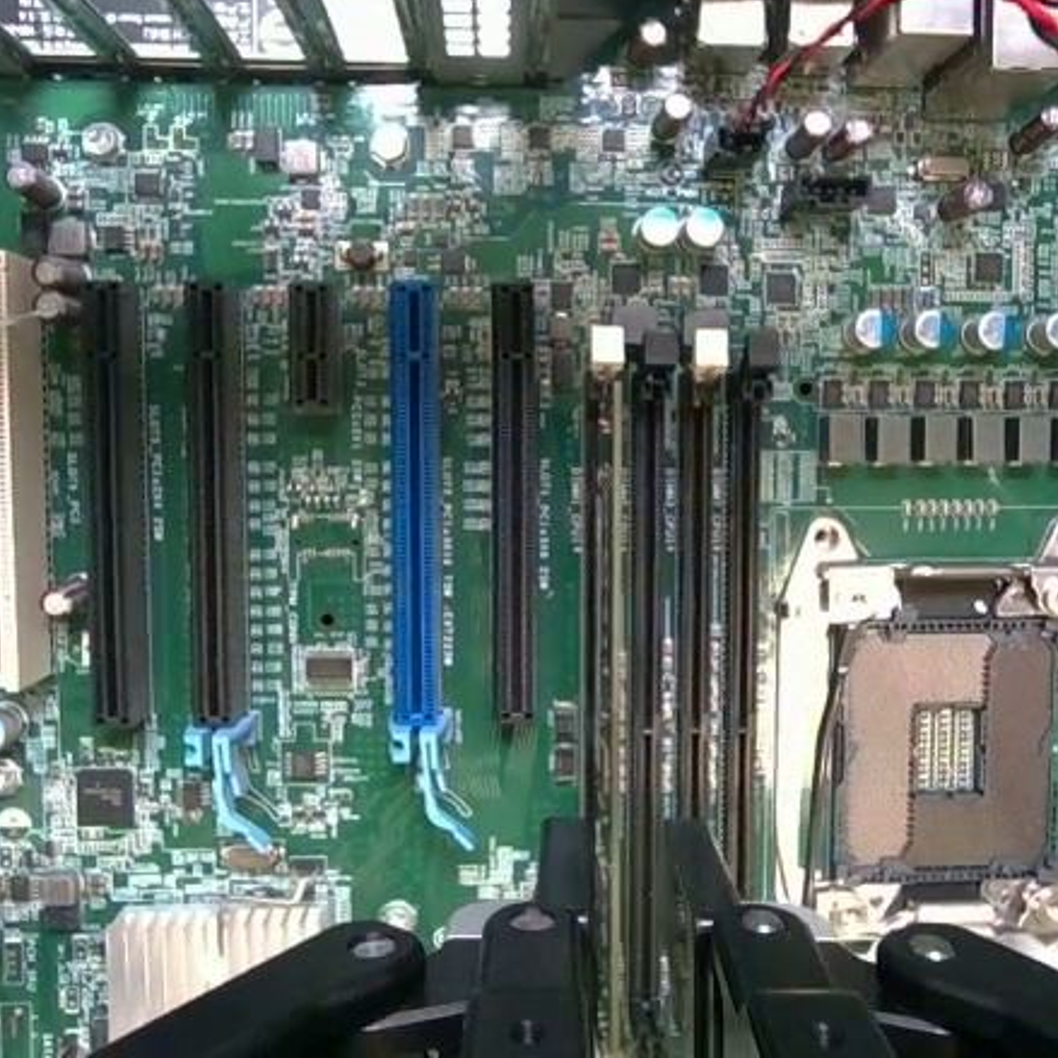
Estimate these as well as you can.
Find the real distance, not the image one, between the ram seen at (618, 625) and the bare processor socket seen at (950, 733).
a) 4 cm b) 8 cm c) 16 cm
b) 8 cm

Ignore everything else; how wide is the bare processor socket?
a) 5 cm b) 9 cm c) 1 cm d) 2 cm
a) 5 cm

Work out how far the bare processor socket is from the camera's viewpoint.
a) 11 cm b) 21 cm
b) 21 cm

